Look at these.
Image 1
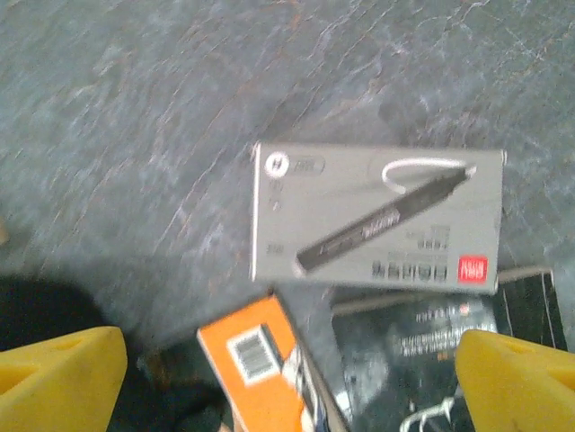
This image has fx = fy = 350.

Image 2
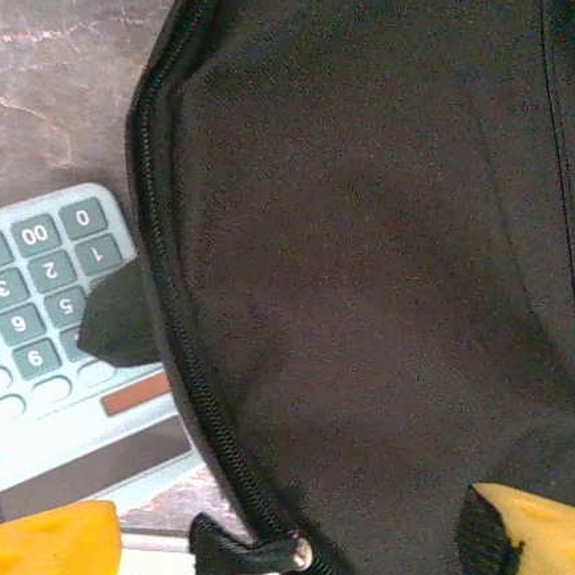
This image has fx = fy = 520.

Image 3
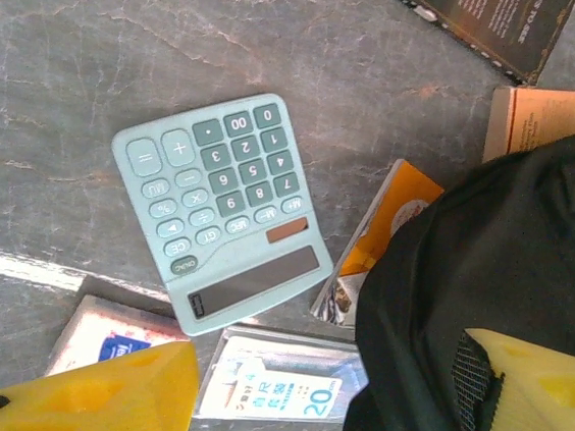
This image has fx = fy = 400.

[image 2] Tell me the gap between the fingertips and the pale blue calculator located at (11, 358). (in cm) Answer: Approx. 18.8 centimeters.
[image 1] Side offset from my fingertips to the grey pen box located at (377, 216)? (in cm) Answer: 5.1 centimeters to the right.
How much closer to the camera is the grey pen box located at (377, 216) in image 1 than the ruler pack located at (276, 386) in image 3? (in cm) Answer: 15.5 centimeters.
